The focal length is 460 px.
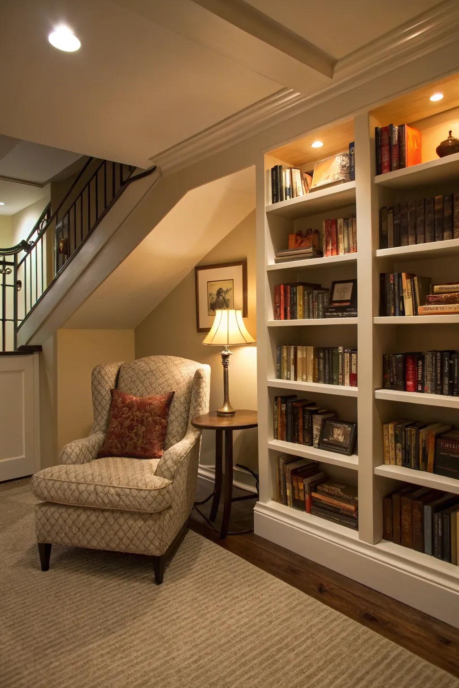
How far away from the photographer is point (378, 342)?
7.19 ft

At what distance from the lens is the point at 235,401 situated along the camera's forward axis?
11.3ft

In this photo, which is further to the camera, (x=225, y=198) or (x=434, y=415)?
(x=225, y=198)

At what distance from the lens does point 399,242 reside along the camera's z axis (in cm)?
216

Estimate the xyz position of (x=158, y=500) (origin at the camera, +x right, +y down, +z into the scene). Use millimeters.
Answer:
(-344, 755, 2217)

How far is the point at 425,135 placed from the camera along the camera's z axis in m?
2.25

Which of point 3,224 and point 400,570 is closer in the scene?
point 400,570

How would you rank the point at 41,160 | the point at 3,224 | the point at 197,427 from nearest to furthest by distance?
the point at 197,427, the point at 41,160, the point at 3,224

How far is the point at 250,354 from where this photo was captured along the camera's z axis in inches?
130

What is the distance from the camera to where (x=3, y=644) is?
1.83 m

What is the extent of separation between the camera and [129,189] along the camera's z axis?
3.49 m

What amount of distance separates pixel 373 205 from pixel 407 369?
30.9 inches

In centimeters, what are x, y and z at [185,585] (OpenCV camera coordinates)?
(-21, 118, 223)

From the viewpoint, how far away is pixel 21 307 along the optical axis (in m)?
6.04

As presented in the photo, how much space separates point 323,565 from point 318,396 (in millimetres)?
937

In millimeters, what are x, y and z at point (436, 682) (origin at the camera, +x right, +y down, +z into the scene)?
(715, 1170, 1584)

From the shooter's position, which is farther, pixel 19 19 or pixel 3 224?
pixel 3 224

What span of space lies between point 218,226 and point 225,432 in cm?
150

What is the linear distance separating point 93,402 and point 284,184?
190 centimetres

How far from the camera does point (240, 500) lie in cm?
327

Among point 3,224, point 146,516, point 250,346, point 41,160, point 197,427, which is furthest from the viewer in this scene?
point 3,224

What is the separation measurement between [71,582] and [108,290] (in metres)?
2.13

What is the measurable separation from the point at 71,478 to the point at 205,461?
4.89 feet
